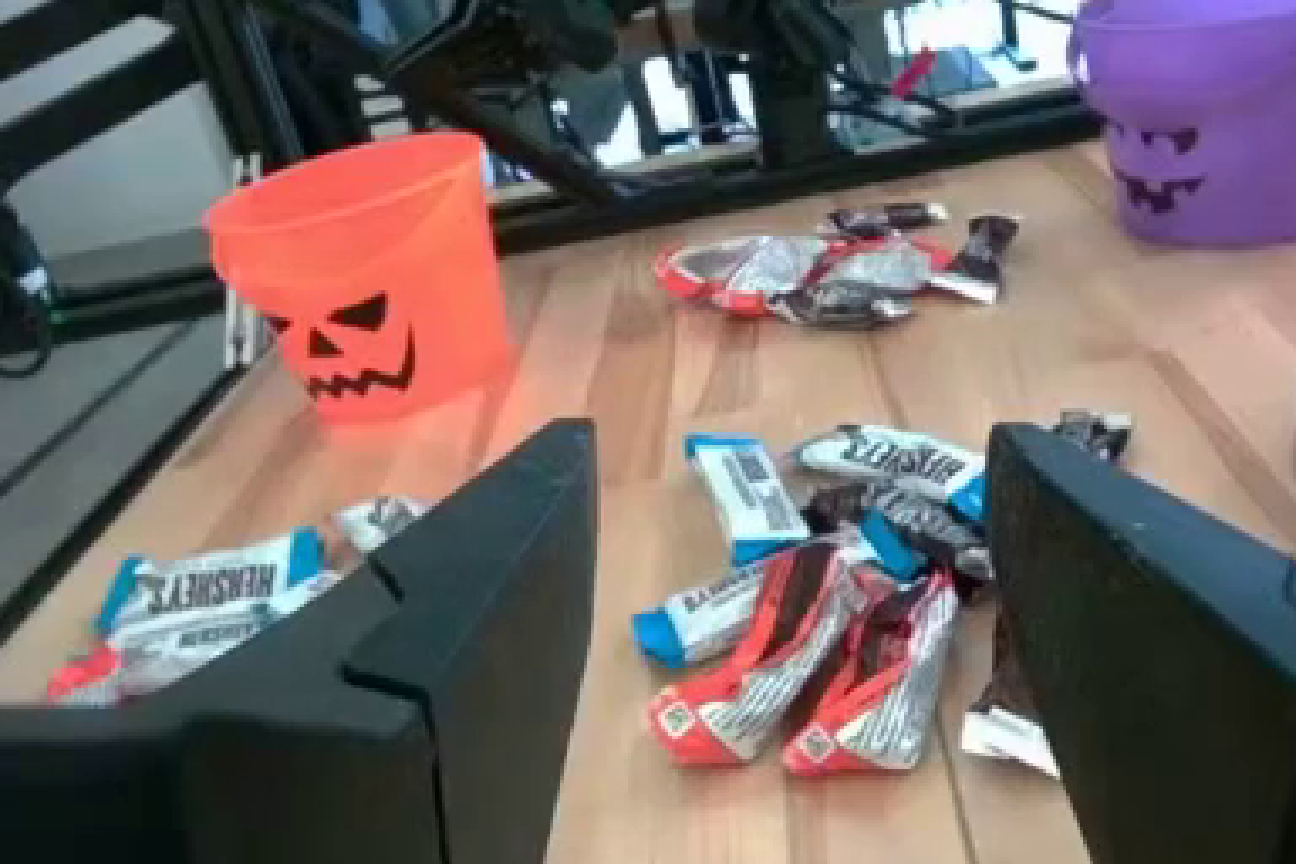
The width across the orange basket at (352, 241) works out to 12.1 centimetres.
